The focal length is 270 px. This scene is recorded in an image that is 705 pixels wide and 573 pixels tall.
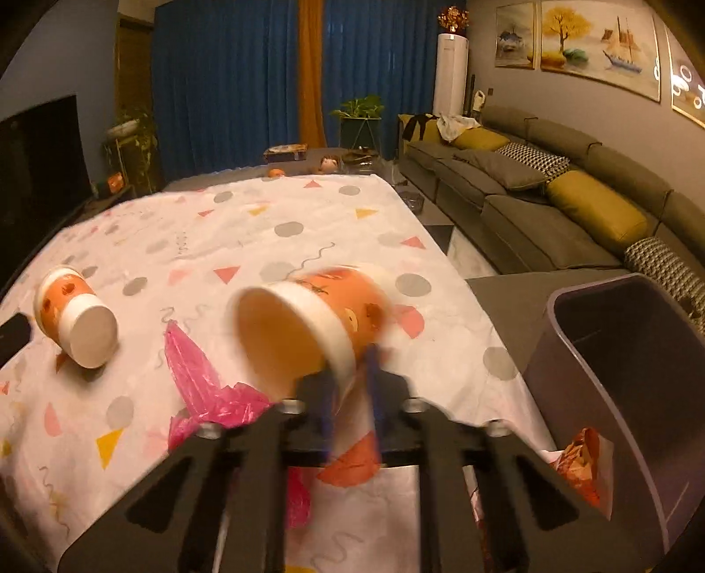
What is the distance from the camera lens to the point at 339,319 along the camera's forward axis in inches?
4.27

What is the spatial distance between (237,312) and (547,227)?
1.29m

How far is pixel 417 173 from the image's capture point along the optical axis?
2.07 metres

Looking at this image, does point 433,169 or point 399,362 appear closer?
point 399,362

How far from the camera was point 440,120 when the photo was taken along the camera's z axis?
2096mm

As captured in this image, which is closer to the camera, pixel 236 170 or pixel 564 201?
pixel 564 201

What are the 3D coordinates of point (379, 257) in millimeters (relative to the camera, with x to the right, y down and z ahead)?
(27, -29, 251)

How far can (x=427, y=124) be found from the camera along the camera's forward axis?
2126 mm

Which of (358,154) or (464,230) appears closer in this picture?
(358,154)

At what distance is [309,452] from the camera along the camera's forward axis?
64 mm

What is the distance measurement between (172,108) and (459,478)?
3.50 metres

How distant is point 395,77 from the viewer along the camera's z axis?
233.9cm

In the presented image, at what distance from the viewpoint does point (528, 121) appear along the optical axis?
5.008 feet

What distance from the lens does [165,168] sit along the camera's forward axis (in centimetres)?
246.5

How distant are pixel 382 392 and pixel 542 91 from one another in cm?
265.3

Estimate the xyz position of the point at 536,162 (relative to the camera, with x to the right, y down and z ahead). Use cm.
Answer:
(119.5, -80.7, 130.8)

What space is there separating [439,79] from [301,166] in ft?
7.64
